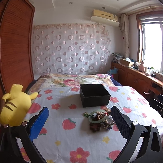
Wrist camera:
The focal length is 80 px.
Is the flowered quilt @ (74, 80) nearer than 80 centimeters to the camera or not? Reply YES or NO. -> NO
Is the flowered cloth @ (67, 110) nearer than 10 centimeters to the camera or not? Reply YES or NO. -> NO
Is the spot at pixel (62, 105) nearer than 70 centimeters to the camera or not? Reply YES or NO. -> YES
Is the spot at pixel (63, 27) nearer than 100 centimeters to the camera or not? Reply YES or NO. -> NO
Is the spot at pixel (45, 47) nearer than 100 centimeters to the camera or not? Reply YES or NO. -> NO
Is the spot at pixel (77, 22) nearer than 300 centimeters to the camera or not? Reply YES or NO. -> YES
